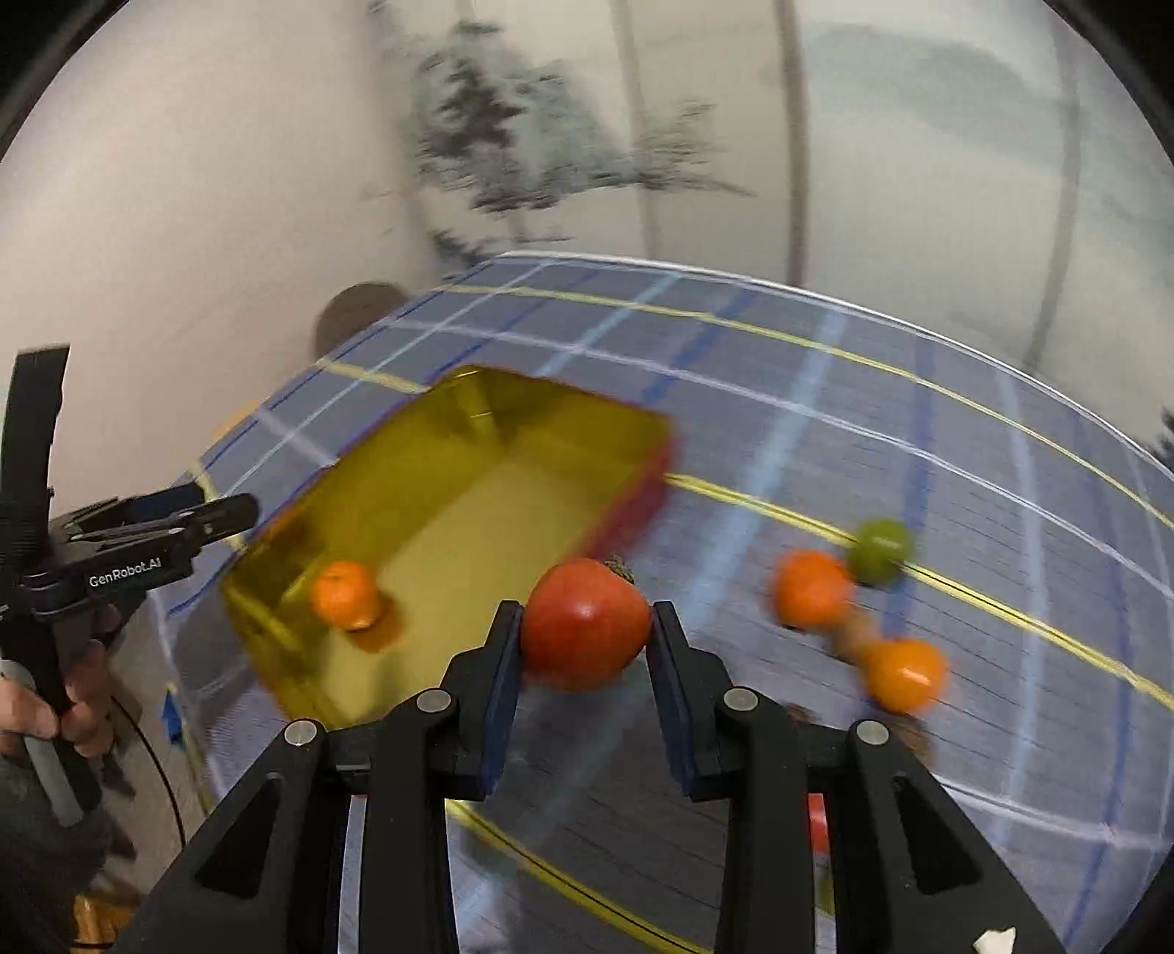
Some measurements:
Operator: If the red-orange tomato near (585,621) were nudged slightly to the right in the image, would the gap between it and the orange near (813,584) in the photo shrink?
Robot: yes
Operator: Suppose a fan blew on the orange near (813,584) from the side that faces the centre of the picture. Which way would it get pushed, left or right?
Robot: right
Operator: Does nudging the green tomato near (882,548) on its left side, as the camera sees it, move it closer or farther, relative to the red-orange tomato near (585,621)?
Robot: farther
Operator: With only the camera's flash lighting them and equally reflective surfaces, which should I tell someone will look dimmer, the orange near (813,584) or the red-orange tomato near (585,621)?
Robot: the orange
